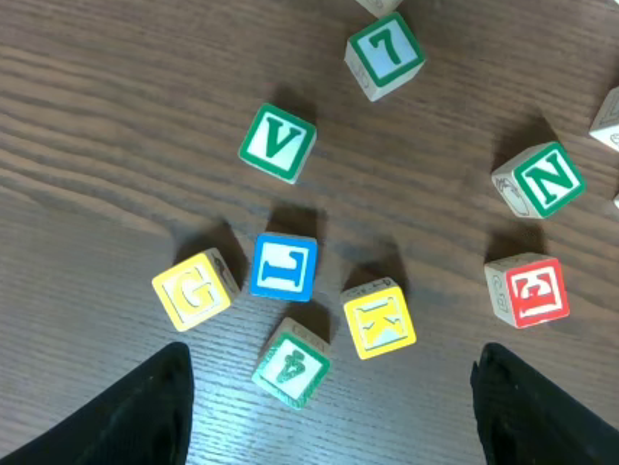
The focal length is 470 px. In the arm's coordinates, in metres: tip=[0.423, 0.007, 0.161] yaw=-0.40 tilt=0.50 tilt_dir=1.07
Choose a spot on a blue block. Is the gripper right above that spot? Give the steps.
Blue block: at (287, 252)
Going straight down, the gripper lands at: (312, 284)
Gap right in the image ≈ -0.012 m
Gap up in the image ≈ 0.016 m
Image right, in the arm's axes = (cos(yaw), sin(yaw)) = (cos(-0.40), sin(-0.40)) = (0.921, -0.389)
Image up, in the arm's axes = (-sin(yaw), cos(yaw)) = (0.389, 0.921)
Move = gap right × image right + gap up × image up = -0.012 × (0.921, -0.389) + 0.016 × (0.389, 0.921) = (-0.005, 0.019) m
New position = tip + move = (0.423, 0.007) + (-0.005, 0.019) = (0.418, 0.026) m
Length of the move = √((-0.005)² + 0.019²) = 0.01965 m
Lined up (within 0.02 m)? 0.01965 < 0.02, so yes
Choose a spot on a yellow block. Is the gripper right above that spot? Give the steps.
Yellow block: at (376, 312)
Going straight down, the gripper lands at: (312, 284)
Gap right in the image ≈ 0.032 m
Gap up in the image ≈ -0.014 m
Image right, in the arm's axes = (cos(yaw), sin(yaw)) = (cos(-0.40), sin(-0.40)) = (0.921, -0.389)
Image up, in the arm's axes = (-sin(yaw), cos(yaw)) = (0.389, 0.921)
Move = gap right × image right + gap up × image up = 0.032 × (0.921, -0.389) + (-0.014) × (0.389, 0.921) = (0.024, -0.025) m
New position = tip + move = (0.423, 0.007) + (0.024, -0.025) = (0.447, -0.018) m
Length of the move = √(0.024² + (-0.025)²) = 0.035 m
Lined up (within 0.02 m)? 0.035 ≥ 0.02, so no
